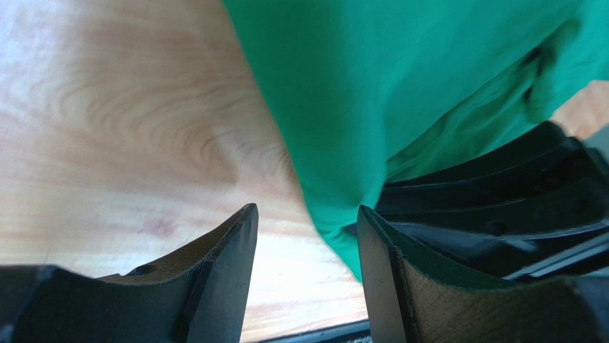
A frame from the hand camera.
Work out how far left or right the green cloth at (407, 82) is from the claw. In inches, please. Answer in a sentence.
Centering the tool tip on the green cloth at (407, 82) calls for a sideways translation of 2.2 in to the right.
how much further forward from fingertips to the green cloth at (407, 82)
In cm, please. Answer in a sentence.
The fingertips would come level with the green cloth at (407, 82) after a forward move of 7.4 cm.
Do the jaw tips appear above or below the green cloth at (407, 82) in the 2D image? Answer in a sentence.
In the 2D image, the jaw tips are below the green cloth at (407, 82).
